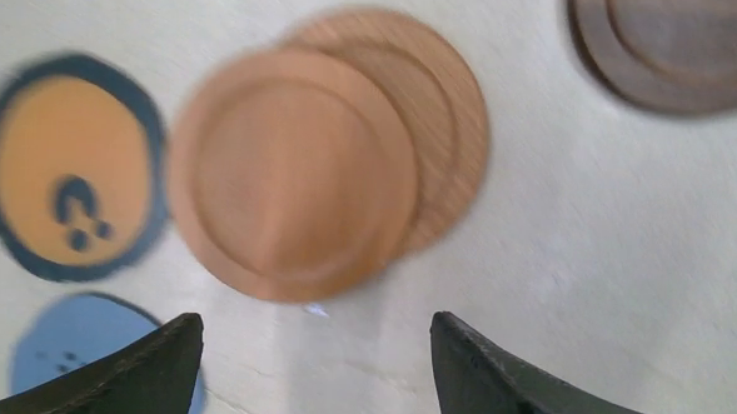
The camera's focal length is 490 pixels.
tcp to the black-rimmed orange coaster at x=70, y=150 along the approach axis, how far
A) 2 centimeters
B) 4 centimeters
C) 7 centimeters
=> C) 7 centimeters
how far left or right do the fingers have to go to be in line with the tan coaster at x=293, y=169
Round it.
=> Left: 1 centimeter.
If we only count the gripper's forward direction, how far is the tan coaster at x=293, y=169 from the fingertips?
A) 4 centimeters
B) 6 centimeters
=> B) 6 centimeters
